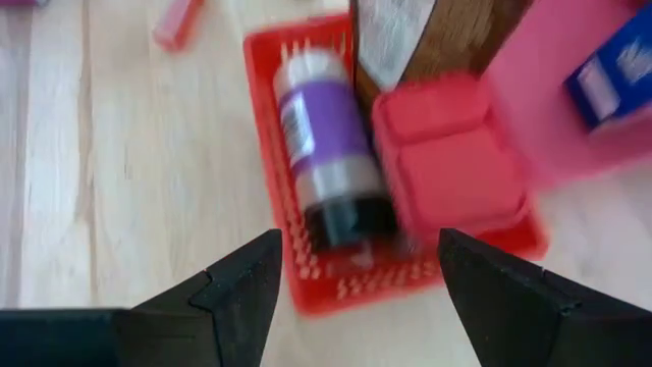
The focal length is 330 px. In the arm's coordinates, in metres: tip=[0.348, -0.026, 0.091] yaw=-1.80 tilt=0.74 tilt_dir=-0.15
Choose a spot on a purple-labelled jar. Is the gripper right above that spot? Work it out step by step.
Purple-labelled jar: pixel (344, 204)
Where the gripper would land: (357, 265)
Error right in the picture: about -0.005 m
Error up in the picture: about 0.027 m
Picture right, in the arm's axes = (cos(yaw), sin(yaw)) = (cos(-1.80), sin(-1.80)) = (-0.227, -0.974)
Picture up, in the arm's axes = (-sin(yaw), cos(yaw)) = (0.974, -0.227)
Move = error right * picture right + error up * picture up = -0.005 * (-0.227, -0.974) + 0.027 * (0.974, -0.227) = (0.027, -0.001) m
Target = tip + move = (0.348, -0.026) + (0.027, -0.001) = (0.375, -0.027) m
Length of the move = sqrt(0.027^2 + (-0.001)^2) = 0.027 m
Lined up (within 0.02 m)? 0.027 >= 0.02, so no
